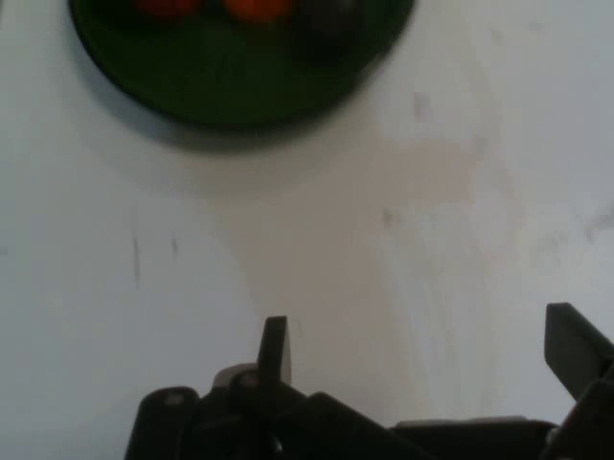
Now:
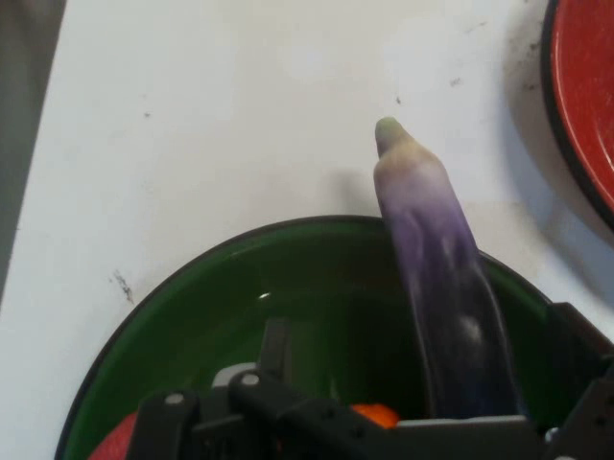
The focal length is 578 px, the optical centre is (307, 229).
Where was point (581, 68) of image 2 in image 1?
out of view
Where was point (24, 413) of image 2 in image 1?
out of view
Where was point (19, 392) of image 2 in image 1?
out of view
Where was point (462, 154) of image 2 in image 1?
out of view
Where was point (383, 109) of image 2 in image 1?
out of view
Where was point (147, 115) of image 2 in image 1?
out of view
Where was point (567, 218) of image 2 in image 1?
out of view
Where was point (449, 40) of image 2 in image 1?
out of view
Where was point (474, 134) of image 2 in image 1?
out of view
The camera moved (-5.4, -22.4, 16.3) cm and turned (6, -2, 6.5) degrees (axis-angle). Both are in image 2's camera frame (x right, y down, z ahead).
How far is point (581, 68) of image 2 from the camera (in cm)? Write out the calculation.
Same point in image 1: out of view, so can't triangulate
Depth ~ 26.9 cm
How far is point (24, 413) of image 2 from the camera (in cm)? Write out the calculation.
Same point in image 1: out of view, so can't triangulate
Depth ~ 26.3 cm
